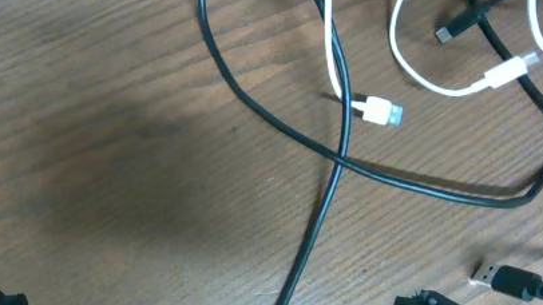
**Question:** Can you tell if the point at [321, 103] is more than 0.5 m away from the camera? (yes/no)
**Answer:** No.

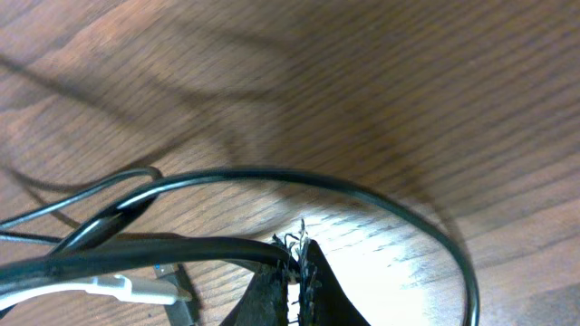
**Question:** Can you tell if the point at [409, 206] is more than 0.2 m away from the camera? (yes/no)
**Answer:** No.

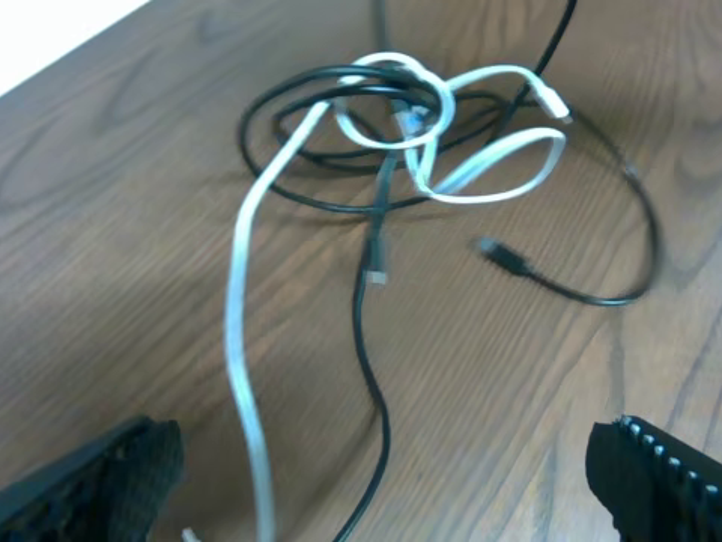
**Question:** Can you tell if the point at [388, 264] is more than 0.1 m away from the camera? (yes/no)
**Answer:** Yes.

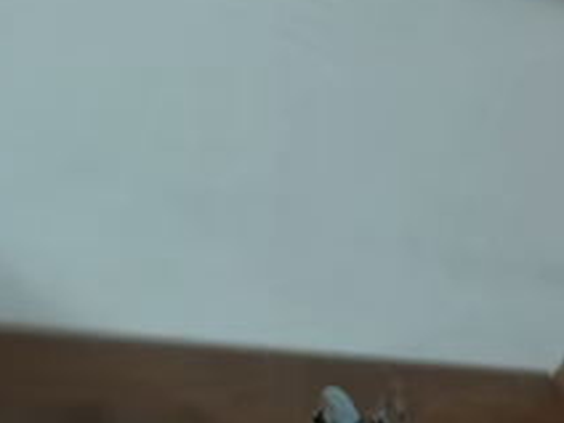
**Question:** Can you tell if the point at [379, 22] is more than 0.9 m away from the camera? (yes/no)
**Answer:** No.

